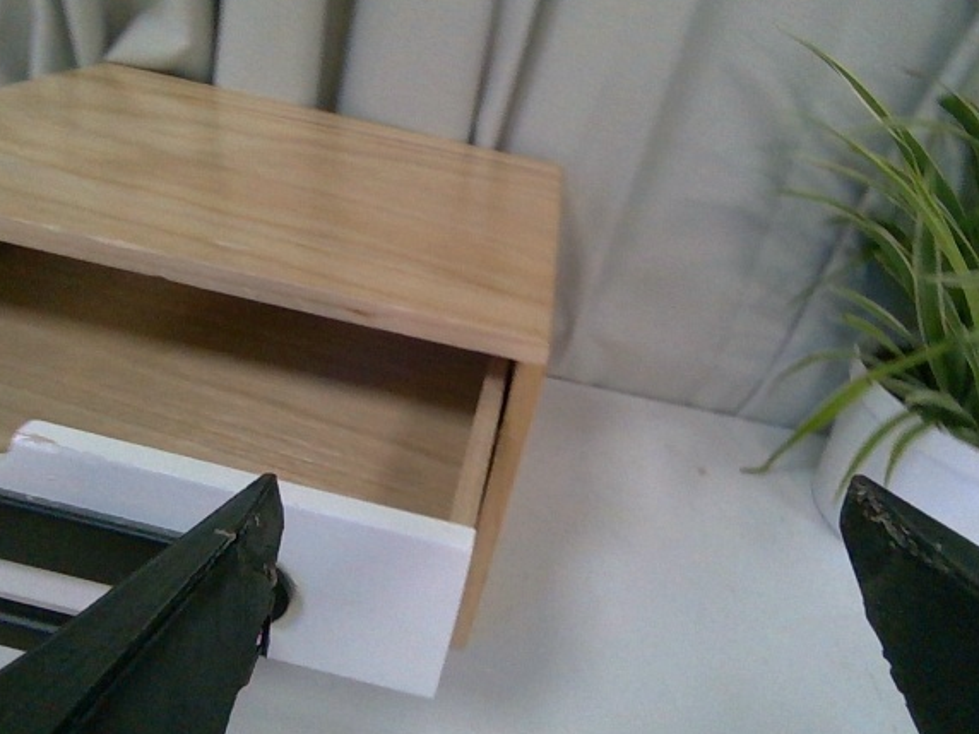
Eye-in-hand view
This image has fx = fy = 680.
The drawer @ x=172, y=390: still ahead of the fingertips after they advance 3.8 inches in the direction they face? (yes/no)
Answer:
Yes.
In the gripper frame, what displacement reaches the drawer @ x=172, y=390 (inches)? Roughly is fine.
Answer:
Move the gripper 7 inches to the left, 5 inches down and 8 inches forward.
